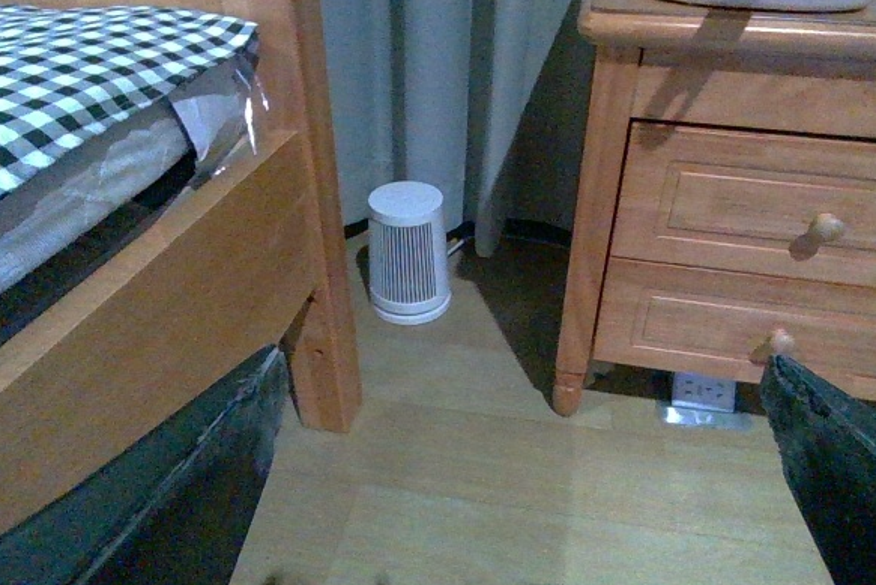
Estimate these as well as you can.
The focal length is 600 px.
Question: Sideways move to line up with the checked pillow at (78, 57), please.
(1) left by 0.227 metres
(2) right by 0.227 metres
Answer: 1

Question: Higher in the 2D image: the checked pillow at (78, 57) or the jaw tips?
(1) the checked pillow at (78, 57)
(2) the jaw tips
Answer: 1

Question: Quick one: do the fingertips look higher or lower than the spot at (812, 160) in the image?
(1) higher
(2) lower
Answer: 2

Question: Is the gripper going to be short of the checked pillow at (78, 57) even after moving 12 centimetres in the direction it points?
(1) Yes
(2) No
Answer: 1

